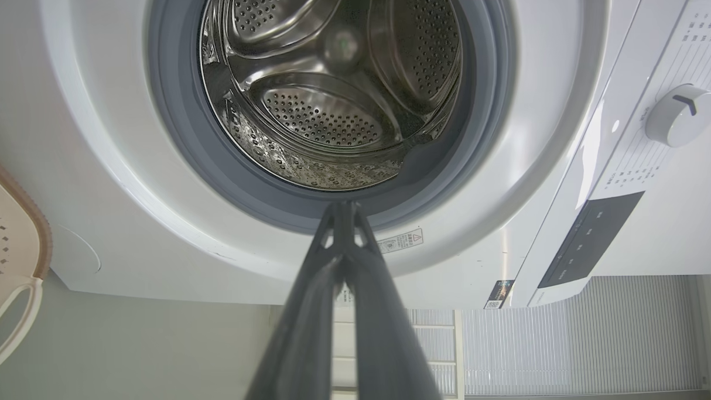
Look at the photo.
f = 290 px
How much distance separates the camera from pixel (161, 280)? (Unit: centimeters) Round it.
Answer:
Pixel (161, 280) has a depth from the camera of 41 centimeters.
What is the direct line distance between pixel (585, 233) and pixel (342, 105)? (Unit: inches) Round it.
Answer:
As the crow flies, pixel (585, 233) to pixel (342, 105) is 20 inches.
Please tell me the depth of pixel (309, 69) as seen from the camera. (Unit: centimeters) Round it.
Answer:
In camera coordinates, pixel (309, 69) has a depth of 62 centimeters.
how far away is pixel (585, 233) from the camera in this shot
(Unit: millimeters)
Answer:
Relative to the camera, pixel (585, 233) sits at a depth of 353 millimeters.
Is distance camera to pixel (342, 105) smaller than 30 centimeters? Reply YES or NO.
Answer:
NO
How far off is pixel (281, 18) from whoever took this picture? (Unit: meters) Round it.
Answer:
The estimated depth of pixel (281, 18) from the camera is 0.56 meters.
